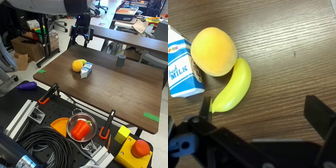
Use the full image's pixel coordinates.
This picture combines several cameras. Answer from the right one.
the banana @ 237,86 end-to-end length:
3.2 inches.
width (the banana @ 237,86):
1.2 inches.
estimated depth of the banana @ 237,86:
9.7 inches.
